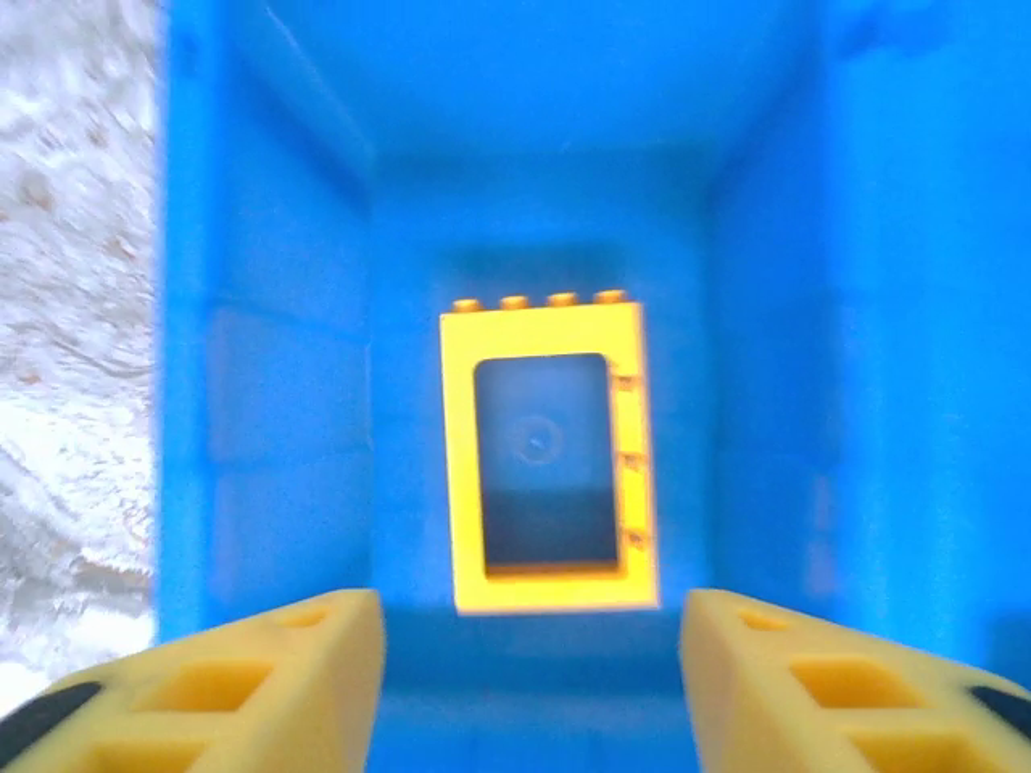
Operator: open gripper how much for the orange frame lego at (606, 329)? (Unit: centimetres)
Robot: 6.4 cm or so.
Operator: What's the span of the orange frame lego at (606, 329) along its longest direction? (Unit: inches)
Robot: 3.8 in or so.
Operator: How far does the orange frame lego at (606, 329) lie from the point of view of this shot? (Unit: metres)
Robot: I'd estimate 0.200 m.
